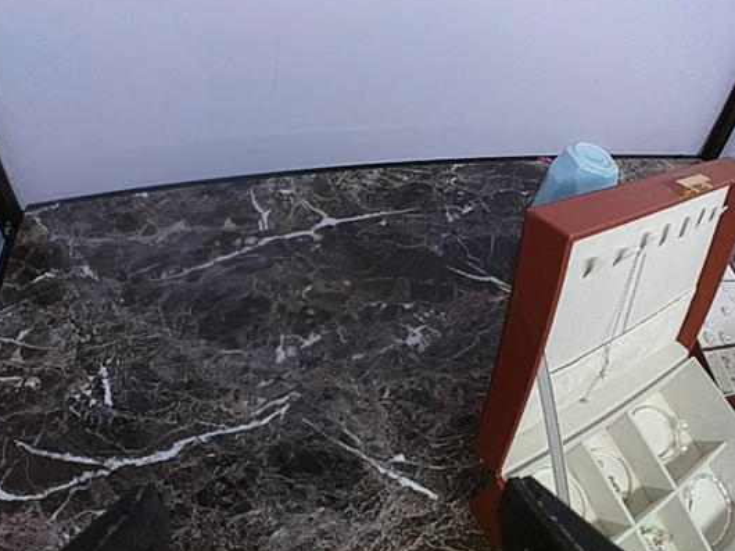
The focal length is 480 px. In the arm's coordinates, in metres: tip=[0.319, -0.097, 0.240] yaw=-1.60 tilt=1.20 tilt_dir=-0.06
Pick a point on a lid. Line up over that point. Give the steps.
Lid: at (620, 264)
Going straight down, the gripper lands: below the picture
Gap right in the picture ≈ 0.169 m
Gap up in the picture ≈ 0.135 m
Picture right, in the arm's axes = (cos(yaw), sin(yaw)) = (cos(-1.60), sin(-1.60)) = (-0.029, -1.000)
Picture up, in the arm's axes = (-sin(yaw), cos(yaw)) = (1.000, -0.029)
Move = gap right × picture right + gap up × picture up = 0.169 × (-0.029, -1.000) + 0.135 × (1.000, -0.029) = (0.130, -0.173) m
Goal = tip + move = (0.319, -0.097) + (0.130, -0.173) = (0.449, -0.270) m
Distance to move = √(0.130² + (-0.173)²) = 0.216 m
Lined up to begin with (within 0.02 m)? 0.216 ≥ 0.02, so no
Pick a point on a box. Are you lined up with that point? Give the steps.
Box: at (602, 401)
Going straight down, the gripper lands: below the picture
Gap right in the picture ≈ 0.211 m
Gap up in the picture ≈ 0.108 m
Picture right, in the arm's axes = (cos(yaw), sin(yaw)) = (cos(-1.60), sin(-1.60)) = (-0.029, -1.000)
Picture up, in the arm's axes = (-sin(yaw), cos(yaw)) = (1.000, -0.029)
Move = gap right × picture right + gap up × picture up = 0.211 × (-0.029, -1.000) + 0.108 × (1.000, -0.029) = (0.102, -0.214) m
Goal = tip + move = (0.319, -0.097) + (0.102, -0.214) = (0.421, -0.311) m
Distance to move = √(0.102² + (-0.214)²) = 0.237 m
Lined up (within 0.02 m)? 0.237 ≥ 0.02, so no
